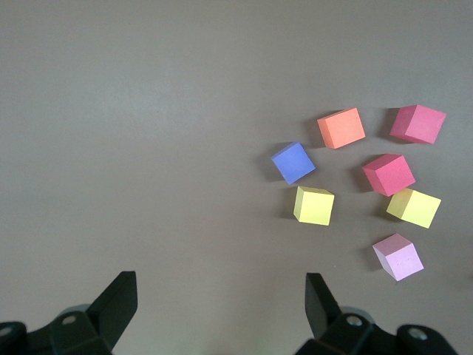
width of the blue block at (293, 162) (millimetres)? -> 60
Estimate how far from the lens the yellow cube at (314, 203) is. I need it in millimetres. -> 561
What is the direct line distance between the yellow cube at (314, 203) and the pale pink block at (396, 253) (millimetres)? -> 203
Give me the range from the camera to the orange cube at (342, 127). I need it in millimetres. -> 540
